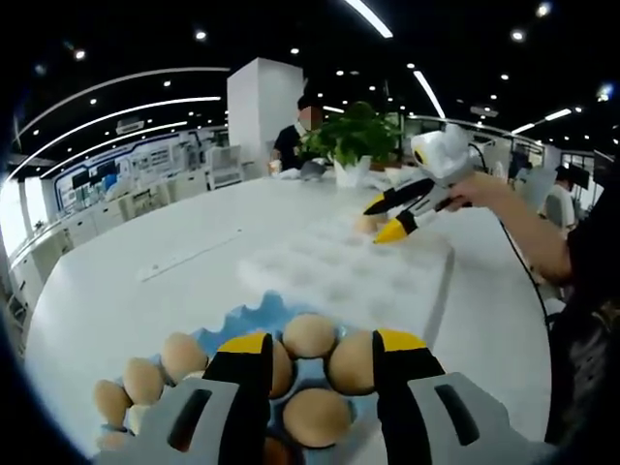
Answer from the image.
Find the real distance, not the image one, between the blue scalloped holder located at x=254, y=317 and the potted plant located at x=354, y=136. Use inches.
Somewhere around 24.4 inches.
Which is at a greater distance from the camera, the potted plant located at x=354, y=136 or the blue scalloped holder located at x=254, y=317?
The potted plant is the farther one.
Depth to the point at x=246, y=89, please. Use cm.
I'd estimate 260.7 centimeters.
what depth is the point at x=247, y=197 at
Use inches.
27.7 inches or so.
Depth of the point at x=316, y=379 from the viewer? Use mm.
It's roughly 112 millimeters from the lens.
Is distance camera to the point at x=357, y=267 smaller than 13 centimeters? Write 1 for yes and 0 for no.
0
